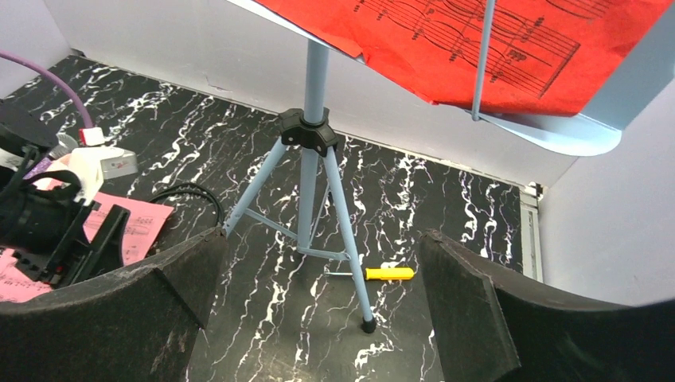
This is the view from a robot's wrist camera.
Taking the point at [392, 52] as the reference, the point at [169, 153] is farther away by 518 millimetres.
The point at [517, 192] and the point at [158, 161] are 741 millimetres apart.
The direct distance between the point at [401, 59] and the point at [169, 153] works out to 637 millimetres.
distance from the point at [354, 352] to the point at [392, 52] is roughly 450 millimetres
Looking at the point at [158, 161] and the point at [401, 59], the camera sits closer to the point at [401, 59].
